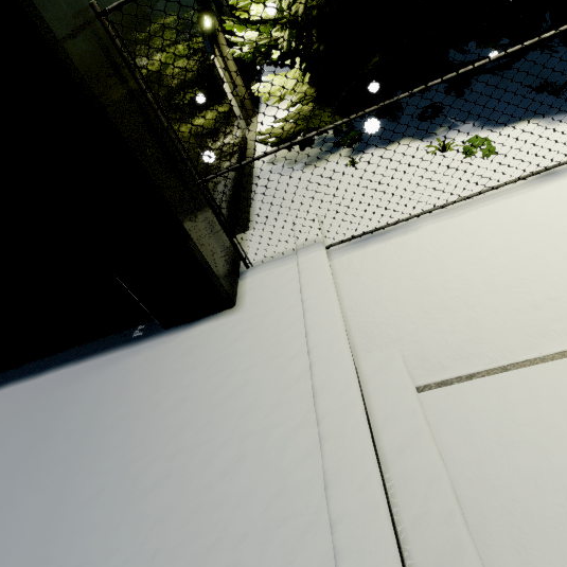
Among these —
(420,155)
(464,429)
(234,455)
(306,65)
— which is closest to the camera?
(464,429)

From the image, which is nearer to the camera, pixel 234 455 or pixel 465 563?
pixel 465 563

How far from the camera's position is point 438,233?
3.77m

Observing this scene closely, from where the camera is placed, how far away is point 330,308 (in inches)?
130

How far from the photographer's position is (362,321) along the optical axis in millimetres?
3270

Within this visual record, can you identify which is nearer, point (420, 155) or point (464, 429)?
point (464, 429)

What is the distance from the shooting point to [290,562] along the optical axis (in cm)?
205

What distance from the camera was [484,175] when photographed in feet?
13.8

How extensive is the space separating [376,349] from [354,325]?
32 centimetres

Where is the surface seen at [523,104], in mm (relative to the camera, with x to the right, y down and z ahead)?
(3696, -2771, 5116)

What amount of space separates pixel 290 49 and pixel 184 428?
7.19 meters

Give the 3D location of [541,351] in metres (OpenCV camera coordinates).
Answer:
(1.98, 0.52, 2.63)

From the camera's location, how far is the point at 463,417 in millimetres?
2481

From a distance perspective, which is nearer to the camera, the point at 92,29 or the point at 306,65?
the point at 92,29

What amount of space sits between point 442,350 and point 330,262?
168 cm

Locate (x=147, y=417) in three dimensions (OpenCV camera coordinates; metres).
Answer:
(-1.28, 1.25, 3.26)

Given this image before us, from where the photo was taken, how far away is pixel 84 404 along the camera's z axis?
3.72m

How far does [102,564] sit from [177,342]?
192 cm

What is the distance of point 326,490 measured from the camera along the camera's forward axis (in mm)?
2217

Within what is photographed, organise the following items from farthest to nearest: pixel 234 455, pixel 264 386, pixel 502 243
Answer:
pixel 502 243
pixel 264 386
pixel 234 455

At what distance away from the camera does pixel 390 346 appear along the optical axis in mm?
3031

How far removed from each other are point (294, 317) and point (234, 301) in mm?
838

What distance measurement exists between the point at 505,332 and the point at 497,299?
12.1 inches
